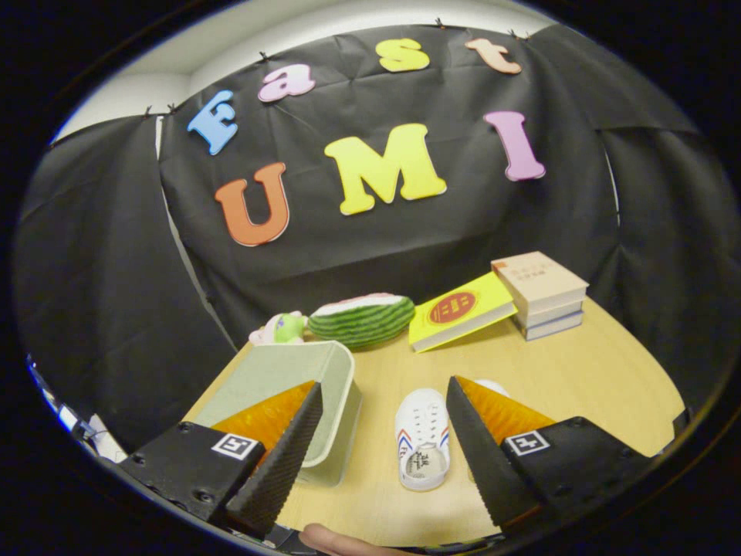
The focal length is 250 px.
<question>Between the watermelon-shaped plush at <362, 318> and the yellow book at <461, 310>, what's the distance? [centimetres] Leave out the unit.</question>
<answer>24.6</answer>
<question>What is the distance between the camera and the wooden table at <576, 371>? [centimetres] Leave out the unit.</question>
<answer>35.8</answer>
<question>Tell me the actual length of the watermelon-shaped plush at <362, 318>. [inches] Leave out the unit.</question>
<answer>11.5</answer>
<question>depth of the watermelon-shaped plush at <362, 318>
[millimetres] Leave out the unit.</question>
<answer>610</answer>
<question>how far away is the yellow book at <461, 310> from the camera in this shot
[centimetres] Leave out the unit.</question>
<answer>59.2</answer>
